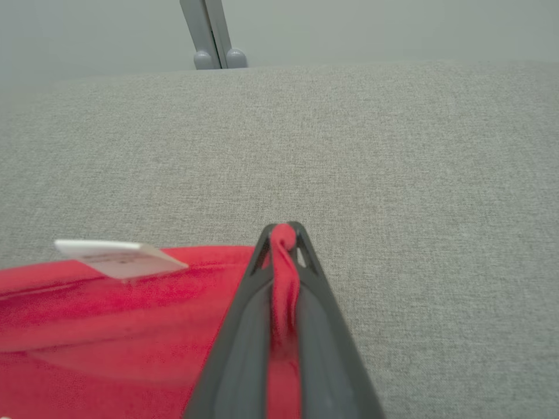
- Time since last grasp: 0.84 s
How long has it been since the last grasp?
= 0.84 s
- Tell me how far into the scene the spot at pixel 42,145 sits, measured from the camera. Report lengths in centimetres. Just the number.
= 25.4
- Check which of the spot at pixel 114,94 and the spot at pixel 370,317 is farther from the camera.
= spot at pixel 114,94
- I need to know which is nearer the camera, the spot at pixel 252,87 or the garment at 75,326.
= garment at 75,326
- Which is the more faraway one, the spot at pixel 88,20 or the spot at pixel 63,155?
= spot at pixel 88,20
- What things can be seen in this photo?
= red cloth, white tag, dark gripper, grey surface, metal strips
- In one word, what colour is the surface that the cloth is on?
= Grey
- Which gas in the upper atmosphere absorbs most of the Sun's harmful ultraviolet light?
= Ozone
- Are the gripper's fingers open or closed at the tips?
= The fingertips are closed, pinching a bit of the red cloth.
